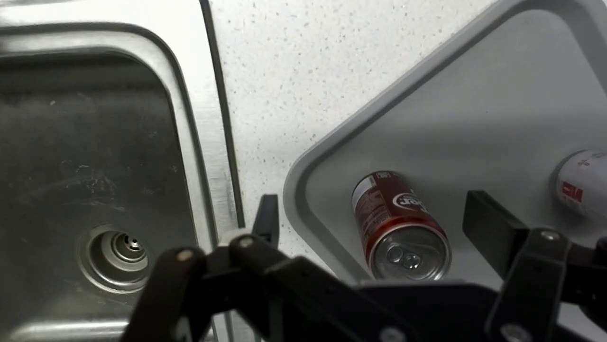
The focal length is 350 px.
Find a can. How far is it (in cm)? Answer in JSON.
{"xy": [580, 184], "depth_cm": 28.8}
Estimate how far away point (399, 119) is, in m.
0.306
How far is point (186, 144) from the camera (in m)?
0.320
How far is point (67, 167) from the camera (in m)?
0.466
